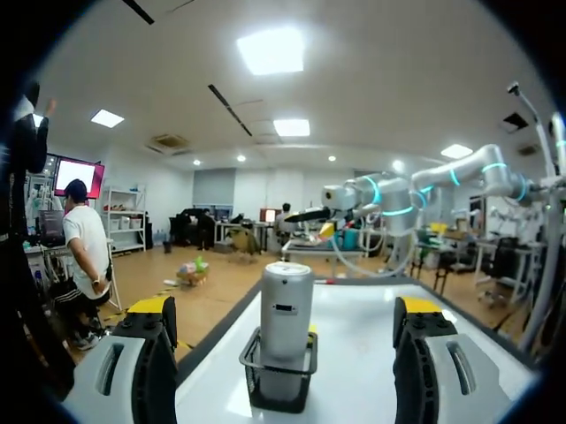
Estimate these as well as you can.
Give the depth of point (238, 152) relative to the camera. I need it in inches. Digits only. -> 164.7
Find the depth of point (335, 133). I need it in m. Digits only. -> 3.232
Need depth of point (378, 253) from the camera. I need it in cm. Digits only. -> 440.3
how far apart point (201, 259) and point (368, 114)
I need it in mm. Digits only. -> 3343
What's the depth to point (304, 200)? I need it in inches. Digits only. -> 193.1
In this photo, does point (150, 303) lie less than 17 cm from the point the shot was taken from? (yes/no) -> Yes
